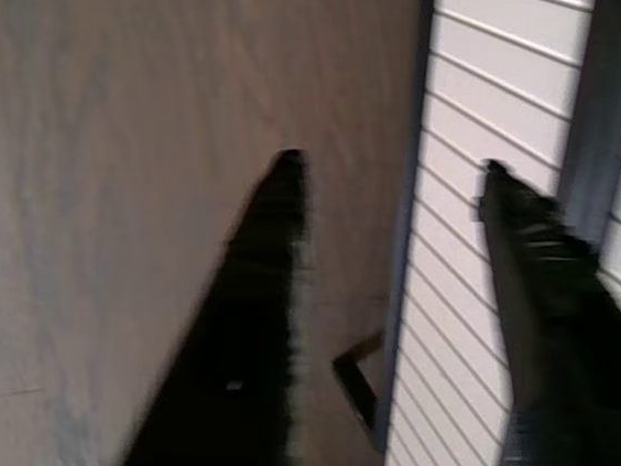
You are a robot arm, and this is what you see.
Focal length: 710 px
1. Which is further into the scene, the spot at column 110, row 39 or the dark bar handle at column 355, row 385?
A: the dark bar handle at column 355, row 385
B: the spot at column 110, row 39
A: the dark bar handle at column 355, row 385
2. How far do you reckon the dark bar handle at column 355, row 385 is from the spot at column 369, row 398 in centimeters?
2.3 cm
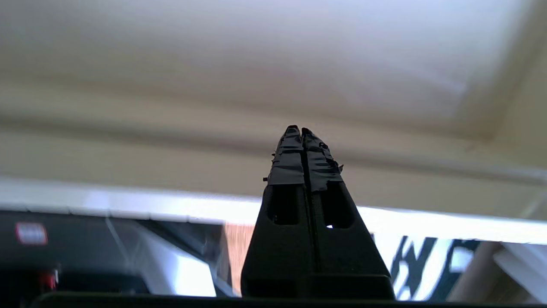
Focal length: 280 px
3. How far do you reckon the spot at column 25, row 80 is from the cream drawer at column 273, row 84?
A: 19.1 cm
B: 38.2 cm
C: 76.5 cm
A: 19.1 cm
